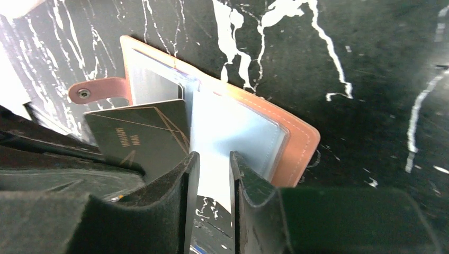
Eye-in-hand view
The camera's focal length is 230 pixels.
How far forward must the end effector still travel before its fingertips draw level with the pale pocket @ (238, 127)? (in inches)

0.2 inches

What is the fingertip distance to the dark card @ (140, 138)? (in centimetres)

4.6 centimetres

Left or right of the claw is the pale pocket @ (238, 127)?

right

